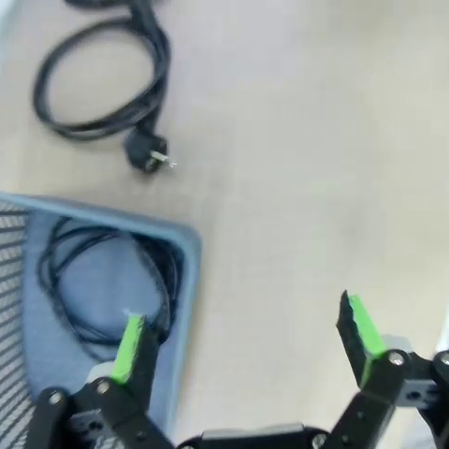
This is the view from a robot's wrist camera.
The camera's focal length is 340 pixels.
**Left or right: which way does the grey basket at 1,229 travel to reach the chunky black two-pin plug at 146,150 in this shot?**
right

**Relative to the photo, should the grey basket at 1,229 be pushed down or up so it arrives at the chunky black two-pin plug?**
up

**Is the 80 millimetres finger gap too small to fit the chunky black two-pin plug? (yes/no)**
no

